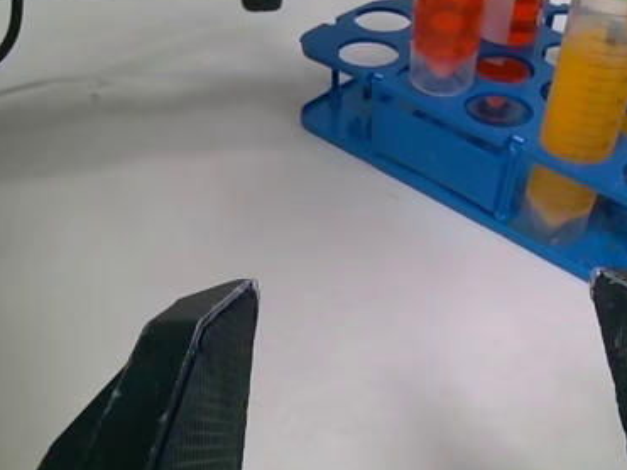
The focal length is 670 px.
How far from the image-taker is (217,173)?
1.011 ft

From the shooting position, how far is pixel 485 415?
0.212m

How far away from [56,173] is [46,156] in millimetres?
14

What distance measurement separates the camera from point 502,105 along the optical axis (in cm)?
27.9

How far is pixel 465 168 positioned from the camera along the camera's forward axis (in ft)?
0.909

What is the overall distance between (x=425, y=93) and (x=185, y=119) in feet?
0.410

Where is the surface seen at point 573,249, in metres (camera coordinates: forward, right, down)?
(0.264, 0.106, 0.006)

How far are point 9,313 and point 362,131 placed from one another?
17.6 cm

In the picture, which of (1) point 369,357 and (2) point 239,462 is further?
(1) point 369,357

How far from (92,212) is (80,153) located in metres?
0.044

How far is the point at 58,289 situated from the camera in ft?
0.833

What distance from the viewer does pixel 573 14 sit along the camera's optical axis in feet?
0.710

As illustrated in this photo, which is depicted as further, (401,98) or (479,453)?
(401,98)

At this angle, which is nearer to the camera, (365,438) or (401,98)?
(365,438)

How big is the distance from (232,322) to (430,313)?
171mm

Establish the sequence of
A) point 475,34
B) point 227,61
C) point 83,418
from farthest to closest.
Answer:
point 227,61, point 475,34, point 83,418

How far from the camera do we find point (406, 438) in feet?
0.678

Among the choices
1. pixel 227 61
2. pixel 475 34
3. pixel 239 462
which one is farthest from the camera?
pixel 227 61

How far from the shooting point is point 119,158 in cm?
31.3

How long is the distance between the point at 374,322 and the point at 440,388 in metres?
0.037

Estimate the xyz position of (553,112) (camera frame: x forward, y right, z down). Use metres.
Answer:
(0.242, 0.089, -0.046)

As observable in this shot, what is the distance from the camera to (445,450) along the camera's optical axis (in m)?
0.203

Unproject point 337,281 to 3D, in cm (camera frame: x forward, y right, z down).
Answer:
(26.0, 0.9, 1.8)
